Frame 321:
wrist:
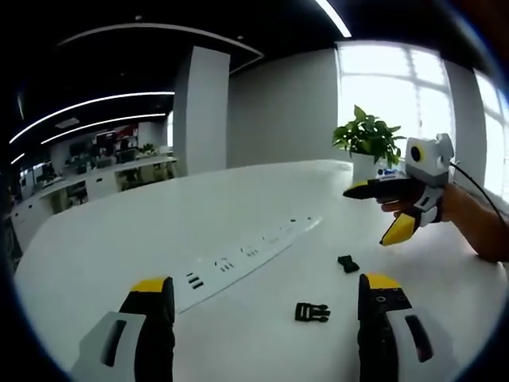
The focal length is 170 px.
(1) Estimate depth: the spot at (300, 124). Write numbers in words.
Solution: eight feet
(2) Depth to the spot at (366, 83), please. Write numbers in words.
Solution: five feet
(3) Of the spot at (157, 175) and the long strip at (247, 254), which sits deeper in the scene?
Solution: the spot at (157, 175)
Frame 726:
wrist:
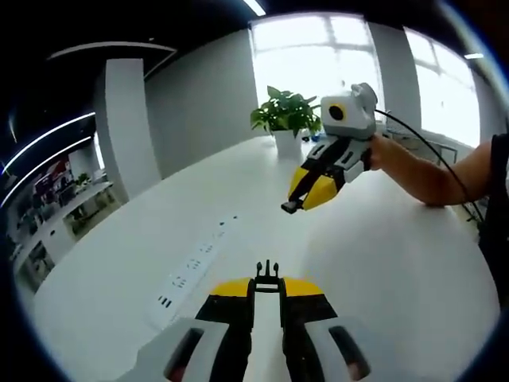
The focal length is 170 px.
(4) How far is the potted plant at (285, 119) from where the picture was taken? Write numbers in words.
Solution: two feet
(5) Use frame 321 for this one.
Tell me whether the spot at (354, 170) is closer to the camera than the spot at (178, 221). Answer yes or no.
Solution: no
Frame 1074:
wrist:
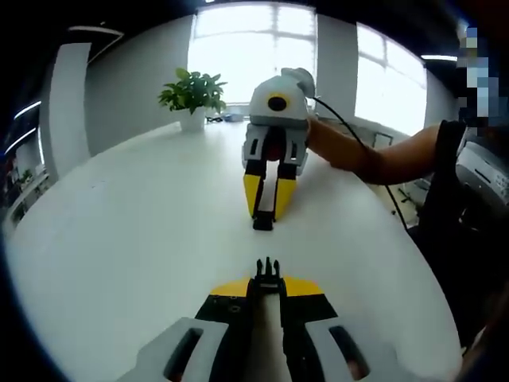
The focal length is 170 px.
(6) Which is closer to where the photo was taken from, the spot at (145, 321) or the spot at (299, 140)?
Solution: the spot at (145, 321)
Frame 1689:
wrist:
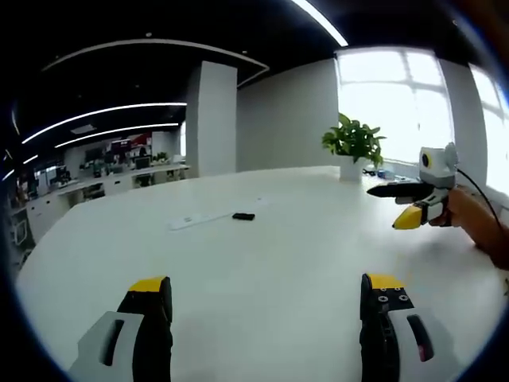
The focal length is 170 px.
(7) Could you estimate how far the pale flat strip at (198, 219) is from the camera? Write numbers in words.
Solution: one foot
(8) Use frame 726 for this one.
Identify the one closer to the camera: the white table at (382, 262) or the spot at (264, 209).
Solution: the white table at (382, 262)
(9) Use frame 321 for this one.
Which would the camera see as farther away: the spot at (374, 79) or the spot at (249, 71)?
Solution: the spot at (249, 71)
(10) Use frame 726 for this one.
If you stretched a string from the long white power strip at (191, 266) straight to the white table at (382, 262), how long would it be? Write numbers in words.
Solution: one foot
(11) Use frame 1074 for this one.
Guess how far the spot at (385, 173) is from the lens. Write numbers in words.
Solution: one foot
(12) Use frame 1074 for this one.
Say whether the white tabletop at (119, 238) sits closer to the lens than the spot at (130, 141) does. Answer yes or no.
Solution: yes
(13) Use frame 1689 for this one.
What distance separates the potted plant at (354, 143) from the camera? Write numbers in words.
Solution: two feet
